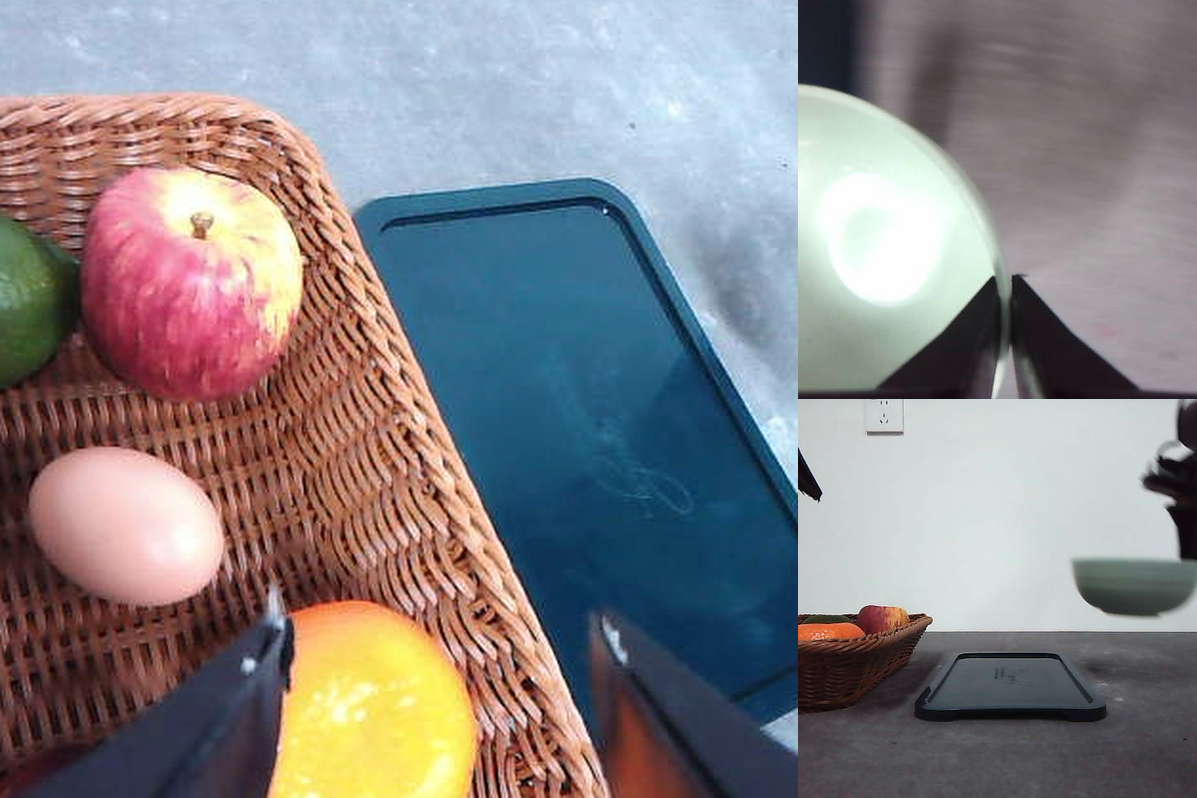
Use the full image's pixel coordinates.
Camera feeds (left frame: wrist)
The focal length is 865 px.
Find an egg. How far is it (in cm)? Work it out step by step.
Pixel: (124, 527)
Endpoints: (127, 449), (127, 604)
Size in the image = 604 − 449 = 155 px
Real size ≈ 4.7 cm
Distance = focal length × real size / size in the image = 865 × 4.7 / 155 = 26.2 cm
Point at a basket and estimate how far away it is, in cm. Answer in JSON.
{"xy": [385, 451], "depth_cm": 29.7}
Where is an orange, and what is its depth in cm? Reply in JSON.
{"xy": [365, 745], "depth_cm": 22.7}
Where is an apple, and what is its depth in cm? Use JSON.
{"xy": [189, 281], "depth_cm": 26.3}
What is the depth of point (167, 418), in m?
0.314
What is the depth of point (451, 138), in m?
0.451
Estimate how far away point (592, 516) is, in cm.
36.8
